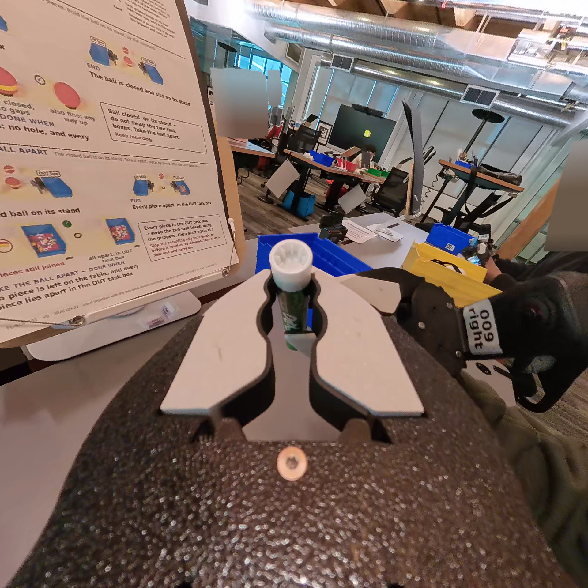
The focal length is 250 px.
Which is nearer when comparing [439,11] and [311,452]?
[311,452]

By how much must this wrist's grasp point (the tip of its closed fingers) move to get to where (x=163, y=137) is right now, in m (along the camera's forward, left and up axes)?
(0.165, 0.162, 0.184)

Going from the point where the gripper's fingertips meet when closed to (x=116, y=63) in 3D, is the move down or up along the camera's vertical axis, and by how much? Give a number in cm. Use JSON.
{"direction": "up", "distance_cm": 23.5}

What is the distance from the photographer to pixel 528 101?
476.4 centimetres

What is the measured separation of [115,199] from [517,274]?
1.479 m

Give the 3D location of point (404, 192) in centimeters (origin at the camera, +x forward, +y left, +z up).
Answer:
(413.7, -184.7, 170.3)

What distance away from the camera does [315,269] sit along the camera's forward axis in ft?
0.544

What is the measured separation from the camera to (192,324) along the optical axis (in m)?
0.090

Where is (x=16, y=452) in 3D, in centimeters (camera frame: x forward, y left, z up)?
(23.1, 26.0, -14.8)

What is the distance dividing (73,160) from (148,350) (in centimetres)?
24.1

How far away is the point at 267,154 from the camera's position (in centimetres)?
206.6

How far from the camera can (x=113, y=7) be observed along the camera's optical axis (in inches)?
10.28

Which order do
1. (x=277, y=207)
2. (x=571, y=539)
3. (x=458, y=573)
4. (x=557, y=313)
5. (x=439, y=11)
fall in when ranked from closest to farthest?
1. (x=458, y=573)
2. (x=557, y=313)
3. (x=571, y=539)
4. (x=277, y=207)
5. (x=439, y=11)

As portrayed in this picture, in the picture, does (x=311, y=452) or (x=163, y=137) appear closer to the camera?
(x=311, y=452)

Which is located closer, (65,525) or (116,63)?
(65,525)

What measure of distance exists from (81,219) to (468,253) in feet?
4.554

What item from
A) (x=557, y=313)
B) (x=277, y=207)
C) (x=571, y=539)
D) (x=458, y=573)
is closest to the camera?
(x=458, y=573)

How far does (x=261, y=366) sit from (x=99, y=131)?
0.322 m

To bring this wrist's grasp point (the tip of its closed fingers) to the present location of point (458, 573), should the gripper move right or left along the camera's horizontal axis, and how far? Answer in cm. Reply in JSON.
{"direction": "right", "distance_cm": 2.5}

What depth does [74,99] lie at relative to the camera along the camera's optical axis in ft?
0.773

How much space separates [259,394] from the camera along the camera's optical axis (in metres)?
0.069

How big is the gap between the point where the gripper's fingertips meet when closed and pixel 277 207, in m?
3.698

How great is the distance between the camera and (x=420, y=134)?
115.1 cm

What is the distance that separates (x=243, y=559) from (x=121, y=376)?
1.167 ft

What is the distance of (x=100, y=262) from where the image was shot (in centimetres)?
25.9

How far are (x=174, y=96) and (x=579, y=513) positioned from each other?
2.203 ft

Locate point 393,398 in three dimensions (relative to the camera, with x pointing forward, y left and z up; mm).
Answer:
(65, -26, -28)
